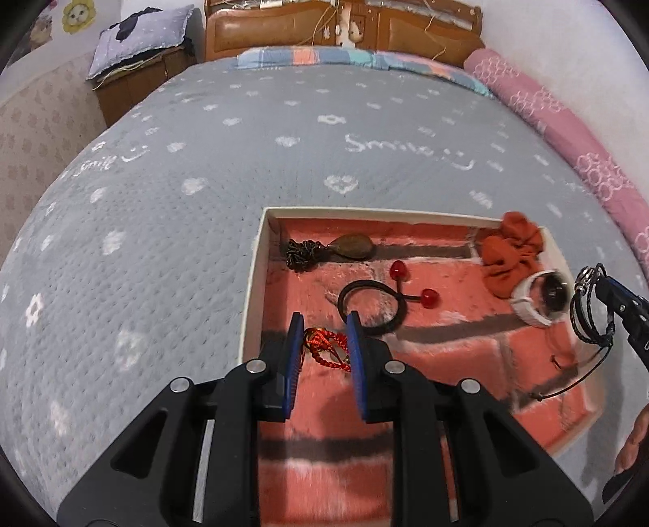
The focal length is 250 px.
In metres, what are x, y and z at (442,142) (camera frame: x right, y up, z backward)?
(0.223, 0.219, -0.397)

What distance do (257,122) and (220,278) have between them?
13.07 inches

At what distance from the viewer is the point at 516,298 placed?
0.176m

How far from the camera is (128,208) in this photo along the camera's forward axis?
24.6 centimetres

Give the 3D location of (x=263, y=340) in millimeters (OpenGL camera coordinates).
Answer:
(-42, -57, -166)

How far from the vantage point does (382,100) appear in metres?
0.523

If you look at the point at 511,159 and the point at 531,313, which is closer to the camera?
the point at 531,313

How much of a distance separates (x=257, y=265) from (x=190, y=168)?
232 millimetres

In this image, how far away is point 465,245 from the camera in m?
0.229

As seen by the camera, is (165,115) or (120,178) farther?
(165,115)

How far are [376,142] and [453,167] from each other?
130mm

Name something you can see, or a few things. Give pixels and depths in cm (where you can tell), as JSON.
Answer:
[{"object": "white watch", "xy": [540, 298]}, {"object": "dark cord", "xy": [306, 255]}, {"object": "shallow white tray", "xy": [255, 279], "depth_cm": 16.4}, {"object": "orange scrunchie", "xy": [511, 251], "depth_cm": 18.6}, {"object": "red knotted cord bracelet", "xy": [328, 348]}]

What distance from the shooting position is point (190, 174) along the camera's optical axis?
29.1cm

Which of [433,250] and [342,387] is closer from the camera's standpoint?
[342,387]

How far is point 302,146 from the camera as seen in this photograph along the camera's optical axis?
340 millimetres

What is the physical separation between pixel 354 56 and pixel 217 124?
826 millimetres

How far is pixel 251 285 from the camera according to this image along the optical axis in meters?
0.156

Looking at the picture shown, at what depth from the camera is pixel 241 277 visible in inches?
7.88
